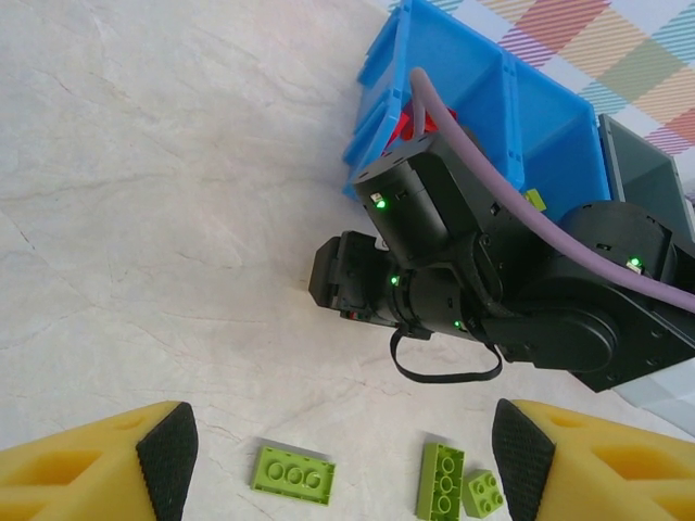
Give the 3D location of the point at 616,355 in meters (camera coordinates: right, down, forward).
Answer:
(0.121, 0.041, 0.186)

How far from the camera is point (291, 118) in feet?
1.57

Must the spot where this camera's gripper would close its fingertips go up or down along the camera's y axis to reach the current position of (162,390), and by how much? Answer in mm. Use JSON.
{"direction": "down", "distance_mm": 63}

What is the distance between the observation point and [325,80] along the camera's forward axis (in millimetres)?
525

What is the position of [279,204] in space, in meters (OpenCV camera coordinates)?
(-0.062, -0.058, 0.430)

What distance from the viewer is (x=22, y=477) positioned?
6.3 cm

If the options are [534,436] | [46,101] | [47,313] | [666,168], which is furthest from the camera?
[666,168]

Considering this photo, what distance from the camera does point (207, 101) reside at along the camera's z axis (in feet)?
1.44

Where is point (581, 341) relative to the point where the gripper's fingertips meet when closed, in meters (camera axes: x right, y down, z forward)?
(0.101, -0.002, 0.086)

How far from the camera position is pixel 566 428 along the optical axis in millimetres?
74

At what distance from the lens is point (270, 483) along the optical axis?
32.5 centimetres

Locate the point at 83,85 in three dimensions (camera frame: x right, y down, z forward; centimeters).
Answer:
(-23.6, -16.2, 38.6)

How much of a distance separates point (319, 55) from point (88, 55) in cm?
26.2

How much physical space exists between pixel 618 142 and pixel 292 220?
1.602 ft

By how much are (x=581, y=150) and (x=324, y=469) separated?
49.9cm

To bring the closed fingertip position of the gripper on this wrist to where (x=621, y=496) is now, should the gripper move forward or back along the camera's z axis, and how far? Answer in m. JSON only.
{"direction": "back", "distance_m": 0.038}

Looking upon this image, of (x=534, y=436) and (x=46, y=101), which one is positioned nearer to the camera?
(x=534, y=436)

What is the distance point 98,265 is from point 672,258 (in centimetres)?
37.4

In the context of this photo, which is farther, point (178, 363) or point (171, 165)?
point (171, 165)

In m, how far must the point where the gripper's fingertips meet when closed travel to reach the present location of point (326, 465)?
0.29

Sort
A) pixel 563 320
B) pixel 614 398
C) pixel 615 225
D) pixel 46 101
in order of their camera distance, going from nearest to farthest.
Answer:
pixel 563 320 < pixel 615 225 < pixel 46 101 < pixel 614 398

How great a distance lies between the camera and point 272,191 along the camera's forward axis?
432mm

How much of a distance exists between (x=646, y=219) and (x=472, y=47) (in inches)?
15.38

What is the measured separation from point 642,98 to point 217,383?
0.80 metres

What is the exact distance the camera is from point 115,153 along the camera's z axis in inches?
14.78

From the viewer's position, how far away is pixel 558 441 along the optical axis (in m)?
0.07

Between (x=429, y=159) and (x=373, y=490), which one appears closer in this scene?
(x=429, y=159)
